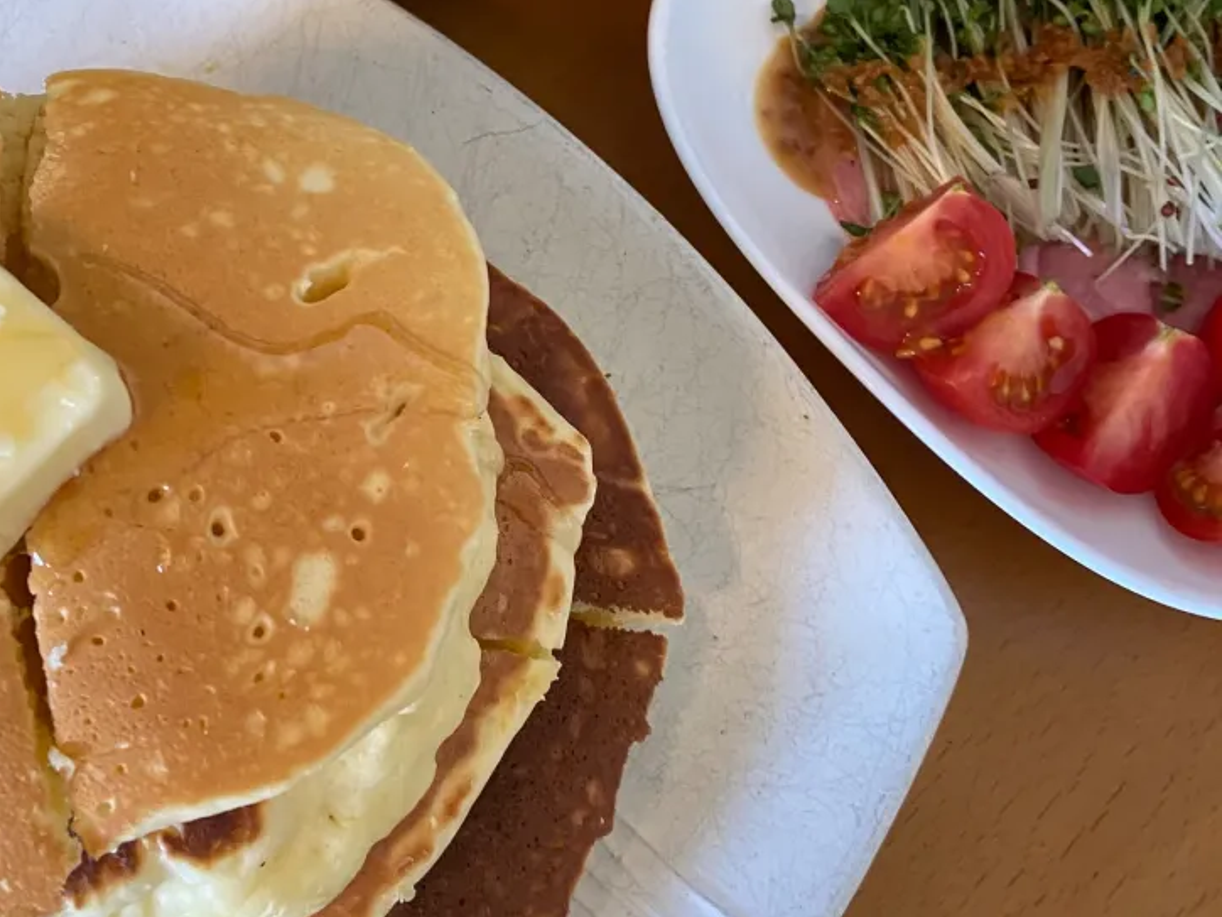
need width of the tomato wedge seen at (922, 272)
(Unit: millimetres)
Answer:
25 millimetres.
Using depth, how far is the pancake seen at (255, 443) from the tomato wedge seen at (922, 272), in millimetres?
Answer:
145 millimetres.
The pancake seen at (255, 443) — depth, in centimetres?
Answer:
32 centimetres.
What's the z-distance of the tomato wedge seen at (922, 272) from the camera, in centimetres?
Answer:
40 centimetres.
